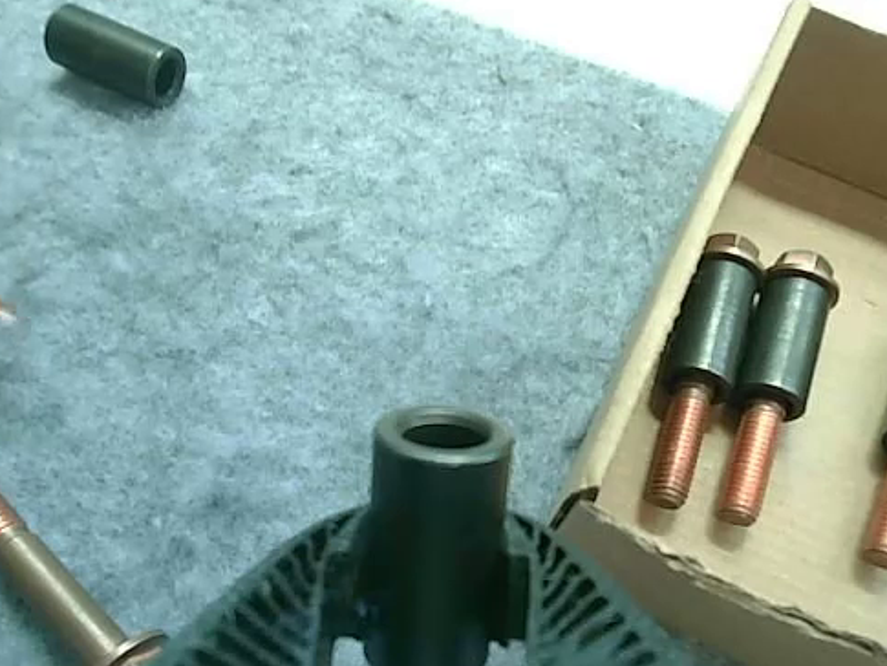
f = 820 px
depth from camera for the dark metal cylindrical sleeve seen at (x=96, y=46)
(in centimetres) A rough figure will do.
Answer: 23 centimetres
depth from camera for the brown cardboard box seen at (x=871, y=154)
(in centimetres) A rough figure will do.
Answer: 24 centimetres
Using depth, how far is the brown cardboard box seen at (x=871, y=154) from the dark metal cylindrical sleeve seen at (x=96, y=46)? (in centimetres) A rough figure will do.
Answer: 22 centimetres
